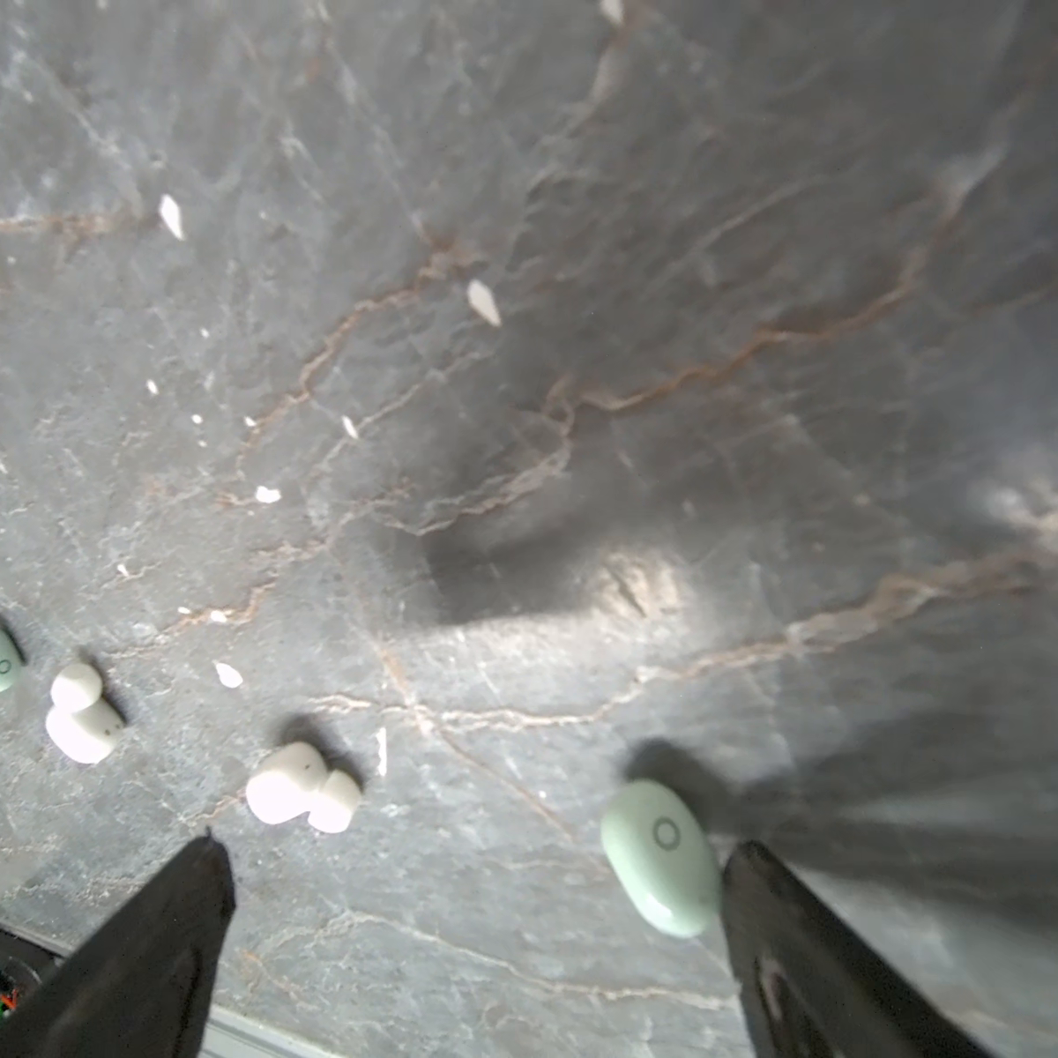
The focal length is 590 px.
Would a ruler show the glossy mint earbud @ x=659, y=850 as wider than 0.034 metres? no
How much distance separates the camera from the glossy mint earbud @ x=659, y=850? 0.10 metres
